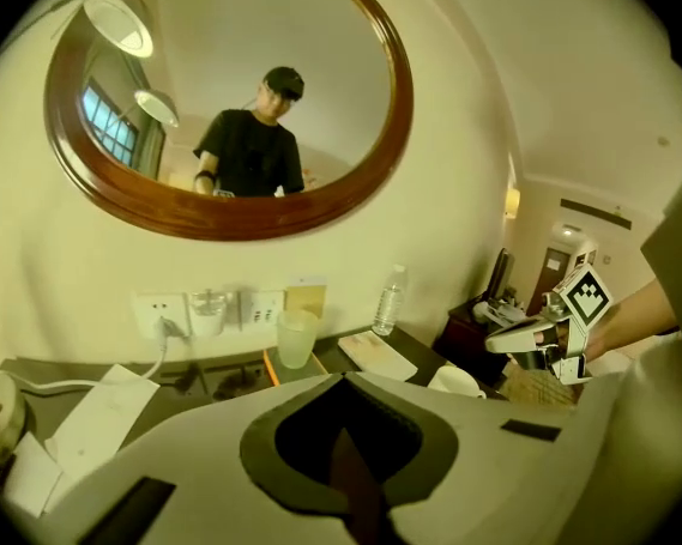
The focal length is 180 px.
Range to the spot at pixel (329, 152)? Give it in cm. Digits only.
33.1
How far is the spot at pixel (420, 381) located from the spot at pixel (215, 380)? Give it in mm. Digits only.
435
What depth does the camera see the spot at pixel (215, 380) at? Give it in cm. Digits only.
26.4
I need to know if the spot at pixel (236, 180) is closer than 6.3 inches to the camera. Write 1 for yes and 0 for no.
0
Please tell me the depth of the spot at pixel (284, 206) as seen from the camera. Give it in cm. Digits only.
30.3
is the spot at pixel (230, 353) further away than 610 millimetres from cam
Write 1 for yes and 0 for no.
0
